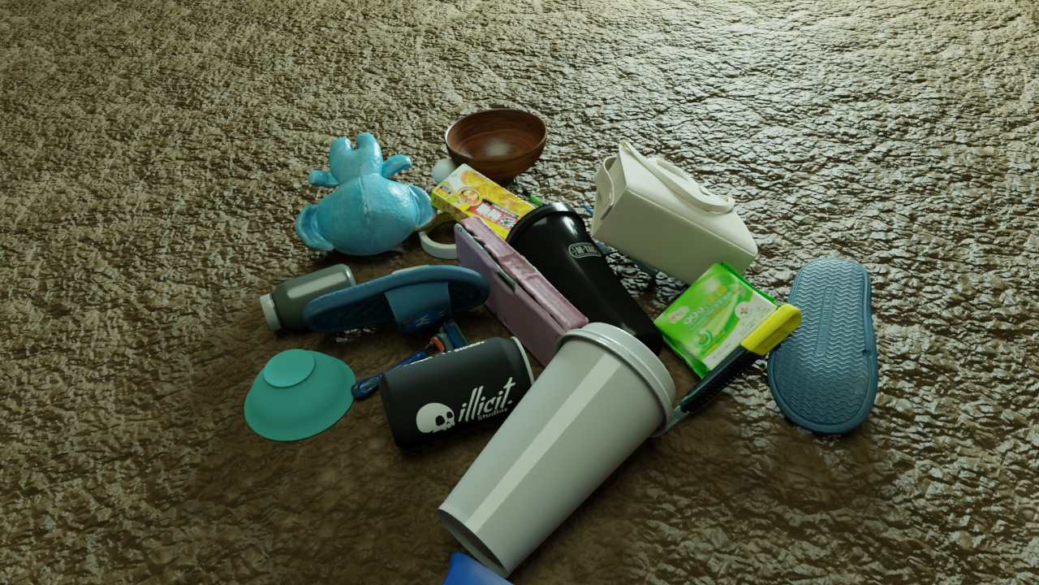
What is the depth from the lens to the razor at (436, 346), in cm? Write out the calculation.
Edge pixels: (351, 389), (460, 330)
Physical size parallel to the image plane ~ 13.8 cm
Size in the image = sqrt((460 - 351)**2 + (389 - 330)**2) = 124 px
Focal length ~ 740 px
Distance from the camera = focal length * physical size / size in the image = 740 * 13.8 / 124 = 82.4 cm
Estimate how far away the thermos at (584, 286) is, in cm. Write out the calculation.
Edge pixels: (524, 215), (661, 347)
Physical size parallel to the image plane ~ 21.4 cm
Size in the image = sqrt((661 - 524)**2 + (347 - 215)**2) = 190 px
Distance from the camera = focal length * physical size / size in the image = 740 * 21.4 / 190 = 83.3 cm
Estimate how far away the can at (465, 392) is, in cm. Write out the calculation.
Edge pixels: (385, 413), (529, 366)
Physical size parallel to the image plane ~ 15.3 cm
Size in the image = sqrt((529 - 385)**2 + (413 - 366)**2) = 151 px
Distance from the camera = focal length * physical size / size in the image = 740 * 15.3 / 151 = 75.0 cm
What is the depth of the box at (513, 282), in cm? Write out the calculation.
Edge pixels: (454, 226), (563, 334)
Physical size parallel to the image plane ~ 17.2 cm
Size in the image = sqrt((563 - 454)**2 + (334 - 226)**2) = 153 px
Distance from the camera = focal length * physical size / size in the image = 740 * 17.2 / 153 = 83.2 cm
